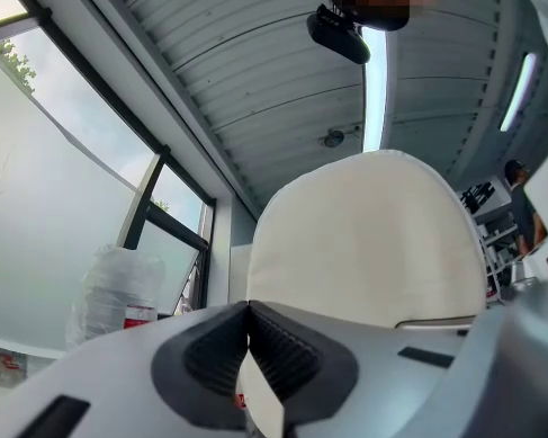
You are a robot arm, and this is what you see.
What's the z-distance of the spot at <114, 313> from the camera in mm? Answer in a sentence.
By my estimate, the spot at <114, 313> is 288 mm from the camera.
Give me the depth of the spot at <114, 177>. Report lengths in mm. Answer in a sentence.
From where the picture was taken, the spot at <114, 177> is about 844 mm away.
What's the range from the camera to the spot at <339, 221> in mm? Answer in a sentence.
The camera is separated from the spot at <339, 221> by 188 mm.
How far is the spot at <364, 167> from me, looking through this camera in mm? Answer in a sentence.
The distance between the lens and the spot at <364, 167> is 189 mm.
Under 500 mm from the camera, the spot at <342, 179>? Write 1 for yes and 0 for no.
1
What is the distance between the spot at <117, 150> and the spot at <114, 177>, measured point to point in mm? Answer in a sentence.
The straight-line distance between the spot at <117, 150> and the spot at <114, 177> is 244 mm.
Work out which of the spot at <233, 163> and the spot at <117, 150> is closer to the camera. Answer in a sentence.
The spot at <233, 163> and the spot at <117, 150> differ in depth, and the closer of them is the spot at <117, 150>.
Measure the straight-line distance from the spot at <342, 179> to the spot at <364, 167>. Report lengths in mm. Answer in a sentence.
A straight line from the spot at <342, 179> to the spot at <364, 167> would be 29 mm long.
